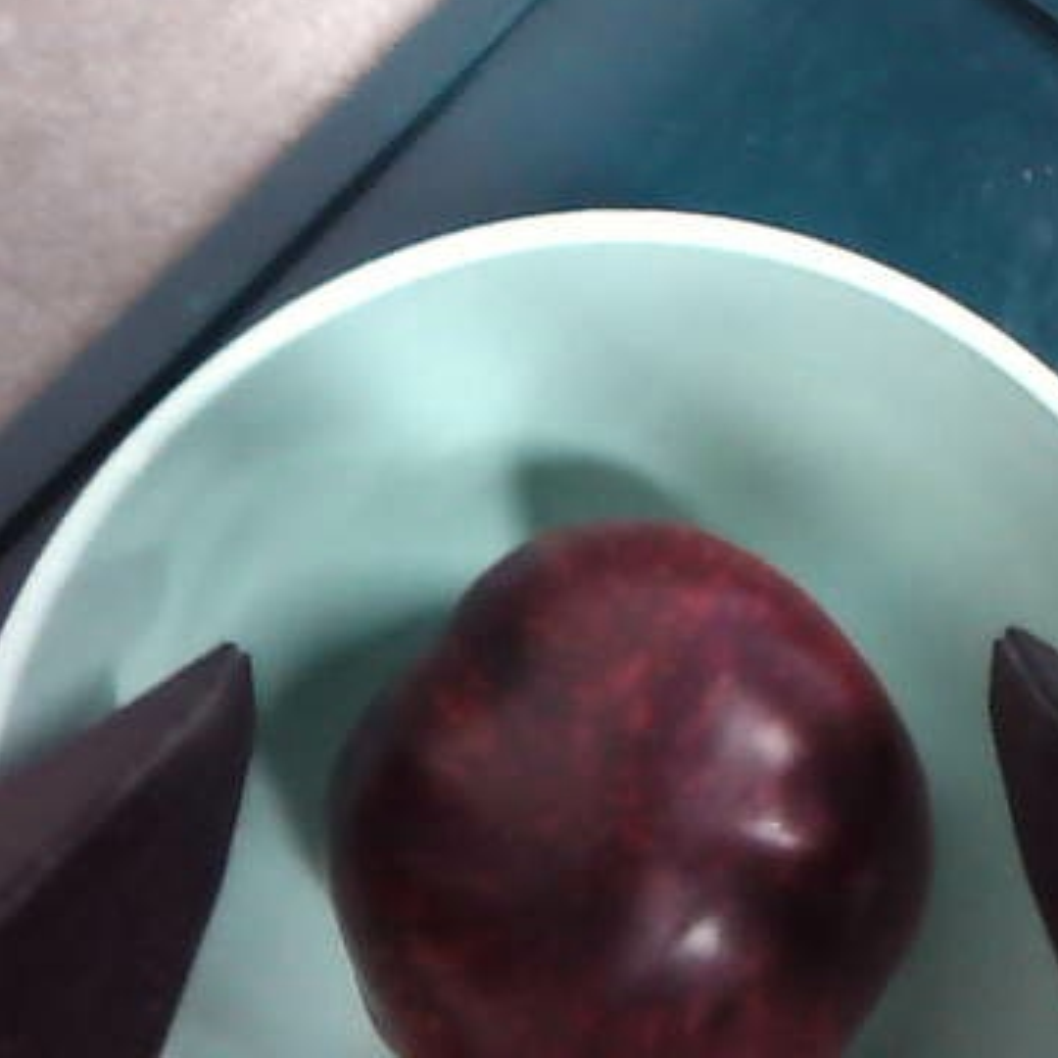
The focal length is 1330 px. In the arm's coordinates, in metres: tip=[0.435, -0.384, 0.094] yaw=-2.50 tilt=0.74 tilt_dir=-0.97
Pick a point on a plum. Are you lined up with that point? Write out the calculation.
Plum: pixel (636, 794)
Where the gripper would land if lowered straight down: (637, 678)
Offset right in the image ≈ -0.001 m
Offset up in the image ≈ -0.011 m
Image right, in the arm's axes = (cos(yaw), sin(yaw)) = (cos(-2.50), sin(-2.50)) = (-0.801, -0.598)
Image up, in the arm's axes = (-sin(yaw), cos(yaw)) = (0.598, -0.801)
Move = offset right × image right + offset up × image up = -0.001 × (-0.801, -0.598) + (-0.011) × (0.598, -0.801) = (-0.006, 0.009) m
Target = tip + move = (0.435, -0.384) + (-0.006, 0.009) = (0.429, -0.375) m
Distance to move = √((-0.006)² + 0.009²) = 0.011 m
Lined up (within 0.02 m)? 0.011 < 0.02, so yes
